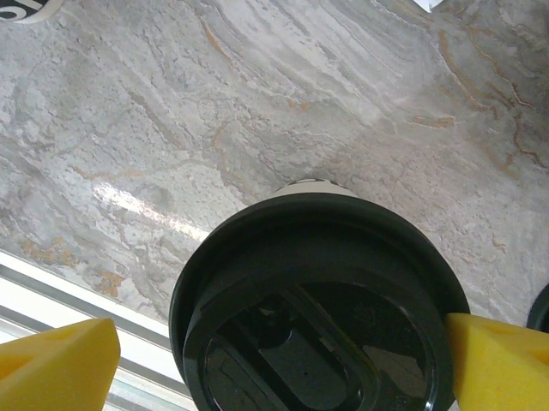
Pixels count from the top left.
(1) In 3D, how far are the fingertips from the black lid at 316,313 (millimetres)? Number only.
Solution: 13
